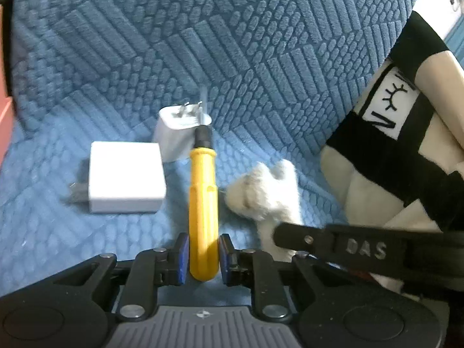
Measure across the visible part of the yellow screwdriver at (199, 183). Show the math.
Real size ≈ 1.7 cm
Endpoints: (191, 183), (215, 183)
Size in the image = 215 − 191 = 24 px
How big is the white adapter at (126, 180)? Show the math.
Real size ≈ 5.4 cm
Endpoints: (126, 212), (128, 141)
Size in the image = √((128 − 126)² + (212 − 141)²) = 71 px
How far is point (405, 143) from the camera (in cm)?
20.3
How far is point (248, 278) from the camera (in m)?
0.102
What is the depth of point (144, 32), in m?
0.162
